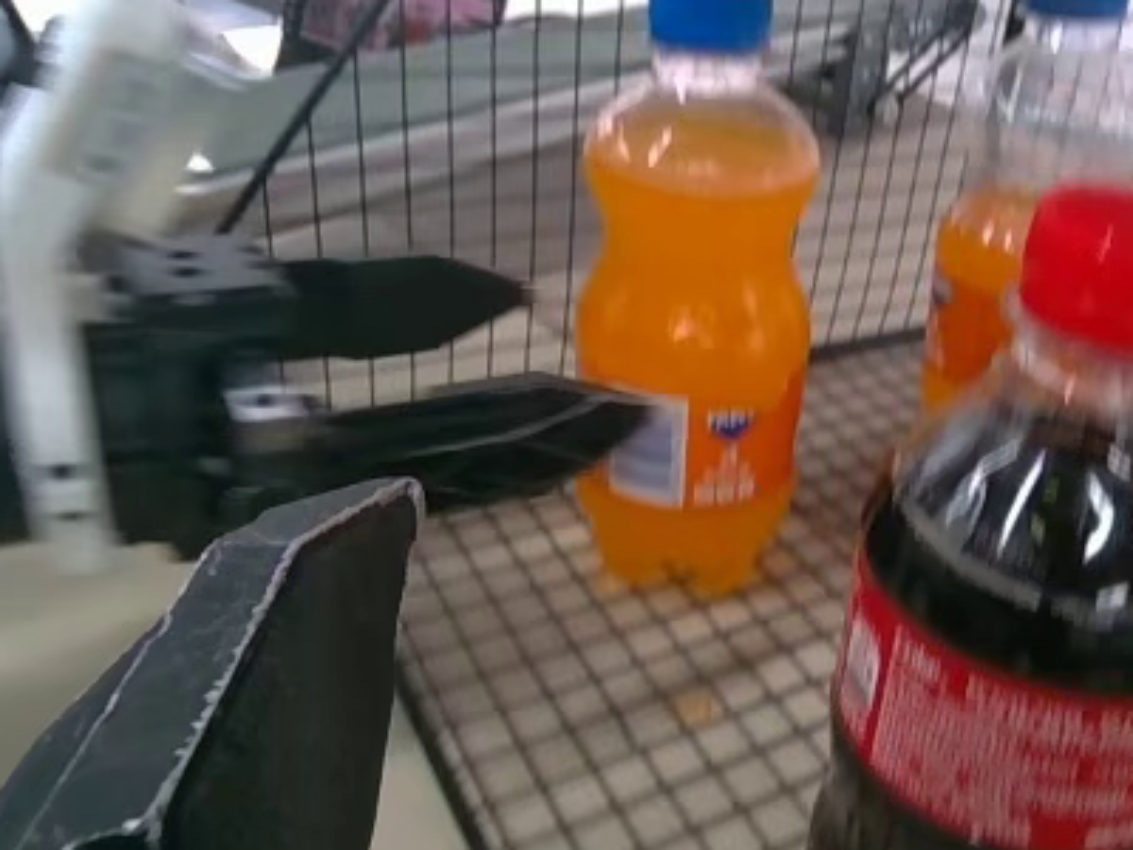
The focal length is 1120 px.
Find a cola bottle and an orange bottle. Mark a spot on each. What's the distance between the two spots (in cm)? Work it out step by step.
Cola bottle: pixel (1015, 718), depth: about 16.7 cm
Orange bottle: pixel (701, 165), depth: about 26.4 cm
Gap across the image: about 11.2 cm
Depth gap = 26.4 - 16.7 = 9.7 cm
Total distance = sqrt(gap across the image^2 + depth gap^2) = sqrt(11.2^2 + 9.7^2) = 14.8 cm
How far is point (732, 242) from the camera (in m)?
0.269
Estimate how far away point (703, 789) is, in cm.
26.0
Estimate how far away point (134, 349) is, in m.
0.213
